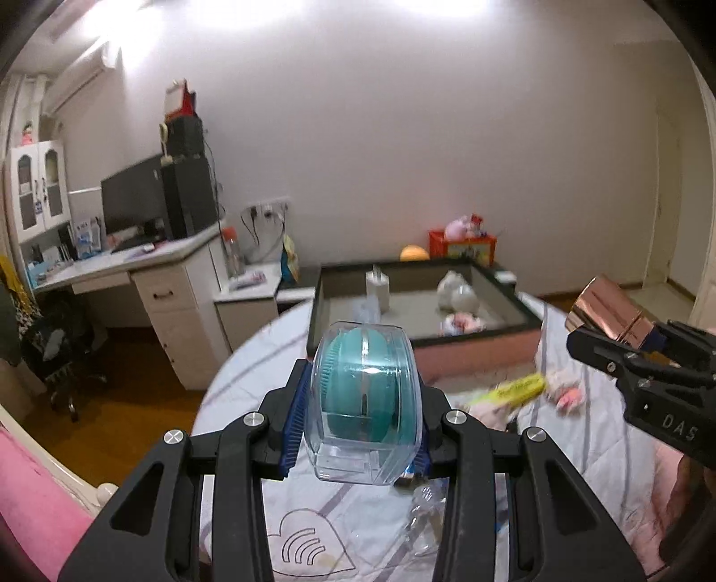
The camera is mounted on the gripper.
**what's the real distance the spot at pixel <510, 159> to the spot at pixel <361, 214>
In meters, please.**
About 0.95 m

**Can you tell if the spot at pixel <141, 163> is closer to the camera than the spot at pixel <510, 159>?**
Yes

**What depth would a depth sensor at the camera report for the spot at pixel <457, 190> (meters)?**
About 1.34 m

